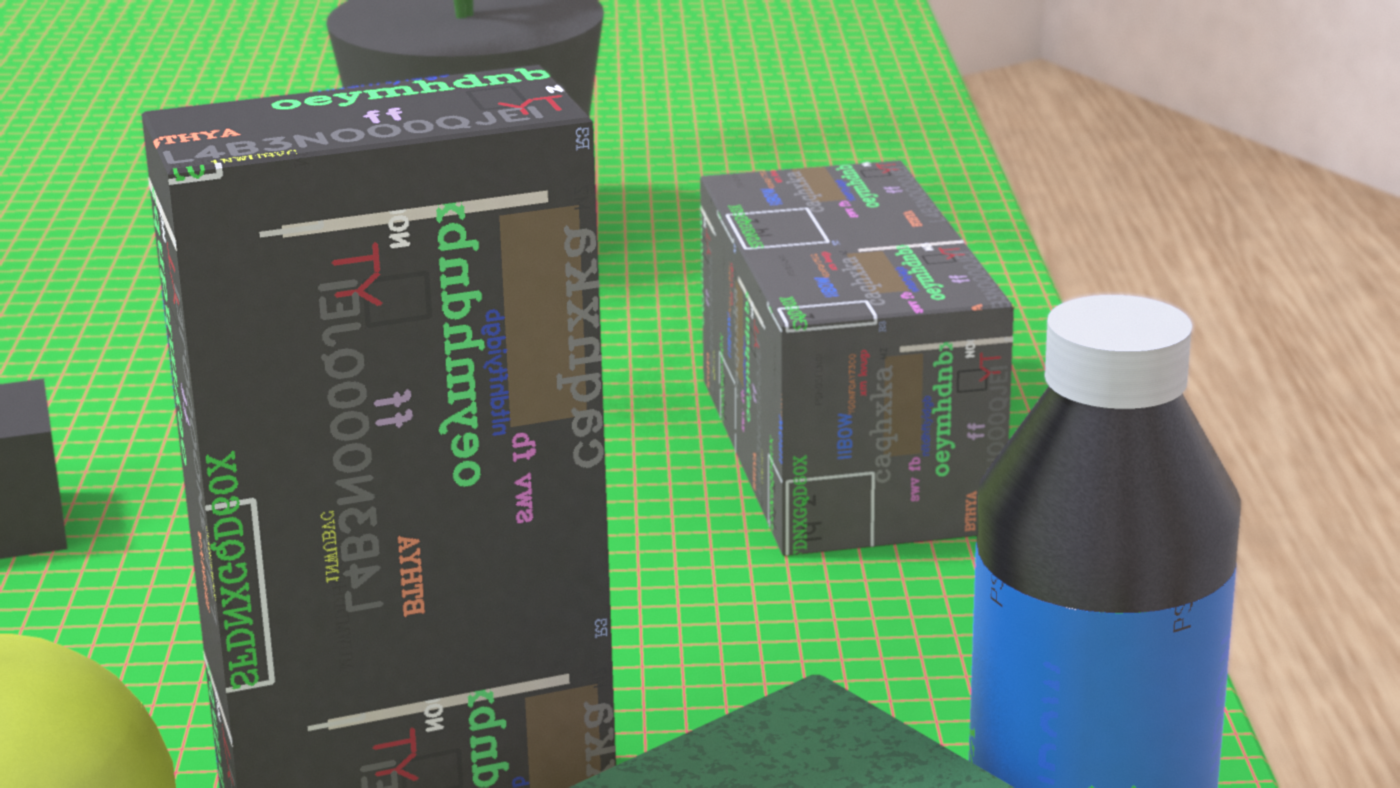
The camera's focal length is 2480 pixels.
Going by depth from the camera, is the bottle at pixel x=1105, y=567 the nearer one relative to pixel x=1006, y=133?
yes

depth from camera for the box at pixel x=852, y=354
~27.0 inches

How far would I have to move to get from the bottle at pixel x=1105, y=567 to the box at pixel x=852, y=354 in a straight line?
~7.2 inches

